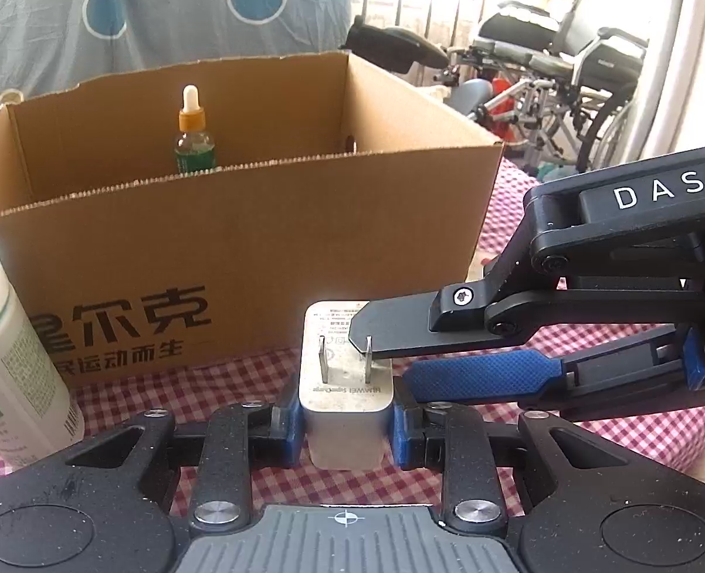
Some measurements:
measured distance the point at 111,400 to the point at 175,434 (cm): 13.5
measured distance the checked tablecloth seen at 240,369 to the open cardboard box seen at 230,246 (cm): 7.5
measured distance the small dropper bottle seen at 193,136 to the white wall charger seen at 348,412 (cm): 26.6
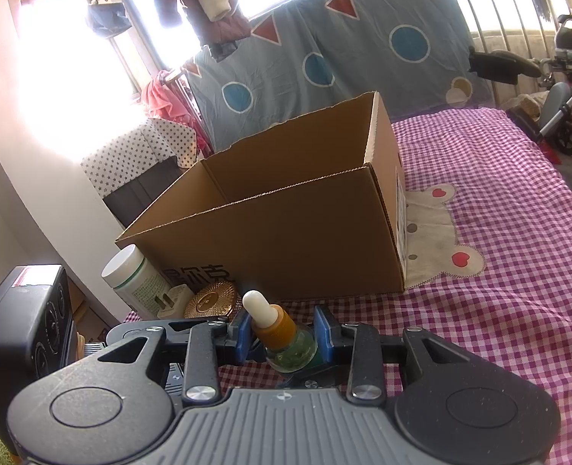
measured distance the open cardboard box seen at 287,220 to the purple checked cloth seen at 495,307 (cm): 15.7
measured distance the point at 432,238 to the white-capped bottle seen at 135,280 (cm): 28.3
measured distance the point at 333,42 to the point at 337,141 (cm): 124.3
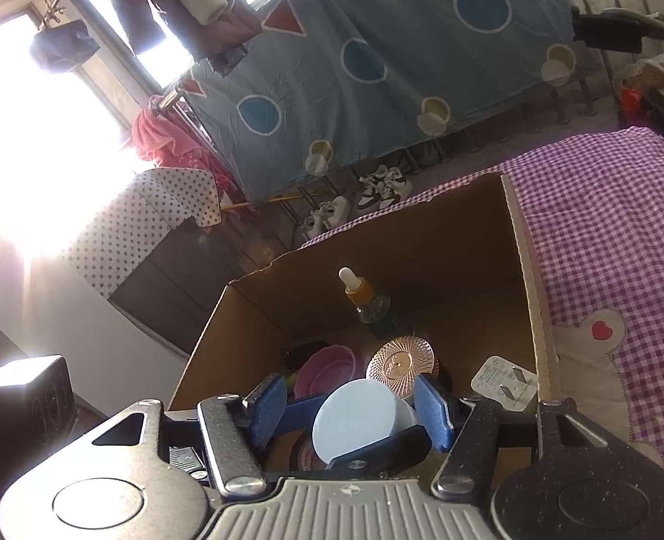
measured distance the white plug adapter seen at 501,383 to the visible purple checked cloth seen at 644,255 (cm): 18.2
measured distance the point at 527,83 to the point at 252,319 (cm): 134.9
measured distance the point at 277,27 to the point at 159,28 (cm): 59.7
